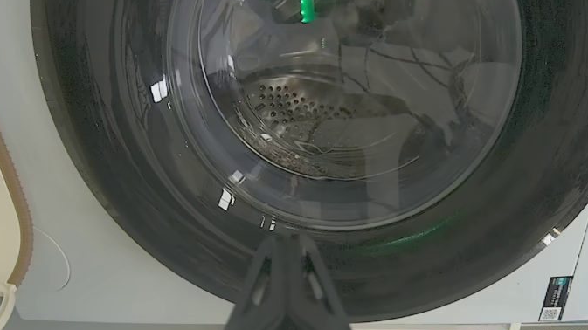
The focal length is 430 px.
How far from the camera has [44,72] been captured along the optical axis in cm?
32.8

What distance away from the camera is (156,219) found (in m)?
0.378

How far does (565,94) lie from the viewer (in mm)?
302

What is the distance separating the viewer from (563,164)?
31.5cm

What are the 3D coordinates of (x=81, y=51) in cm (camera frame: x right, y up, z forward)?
(-16.0, 8.6, 31.8)

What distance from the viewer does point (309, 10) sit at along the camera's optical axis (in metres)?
0.348

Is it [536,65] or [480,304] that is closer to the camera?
[536,65]

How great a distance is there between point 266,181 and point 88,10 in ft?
0.680

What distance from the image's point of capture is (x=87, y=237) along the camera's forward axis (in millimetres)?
452

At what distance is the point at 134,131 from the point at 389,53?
8.73 inches

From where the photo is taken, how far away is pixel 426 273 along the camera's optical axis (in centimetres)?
36.9

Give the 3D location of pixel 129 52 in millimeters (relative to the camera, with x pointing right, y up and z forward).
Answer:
(-126, 86, 323)

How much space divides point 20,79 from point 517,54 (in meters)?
0.417

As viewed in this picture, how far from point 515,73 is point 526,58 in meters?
0.014

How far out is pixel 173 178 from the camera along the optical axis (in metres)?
0.368

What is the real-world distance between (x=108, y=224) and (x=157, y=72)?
187mm

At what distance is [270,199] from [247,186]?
25mm

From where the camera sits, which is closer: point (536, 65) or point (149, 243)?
point (536, 65)

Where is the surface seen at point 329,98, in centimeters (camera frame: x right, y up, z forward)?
(3.1, 5.9, 37.9)

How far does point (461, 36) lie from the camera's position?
334mm
